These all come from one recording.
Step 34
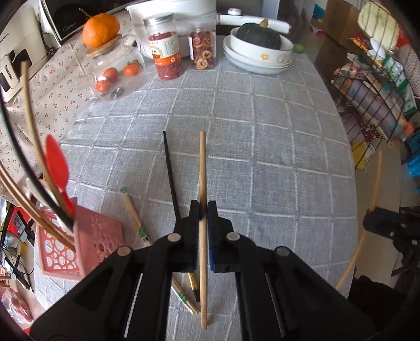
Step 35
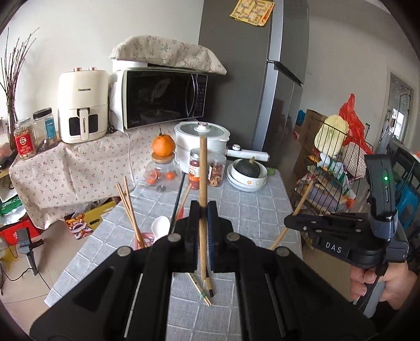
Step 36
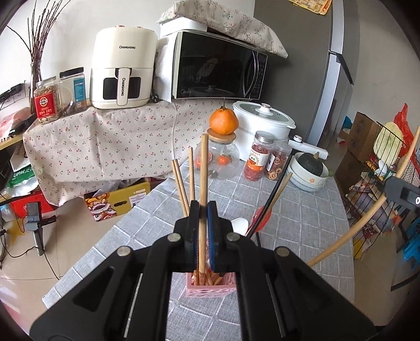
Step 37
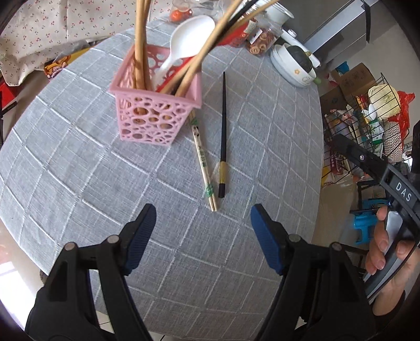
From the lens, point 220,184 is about 0.223 m away.
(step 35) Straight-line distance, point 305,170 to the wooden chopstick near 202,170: 1.319 m.
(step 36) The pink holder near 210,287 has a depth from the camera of 0.149 m.
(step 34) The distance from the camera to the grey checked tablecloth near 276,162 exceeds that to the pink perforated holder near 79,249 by 0.130 m.
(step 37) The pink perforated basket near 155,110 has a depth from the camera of 0.140 m.
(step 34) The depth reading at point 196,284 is 0.157 m.
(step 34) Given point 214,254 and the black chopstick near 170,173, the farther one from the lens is the black chopstick near 170,173.
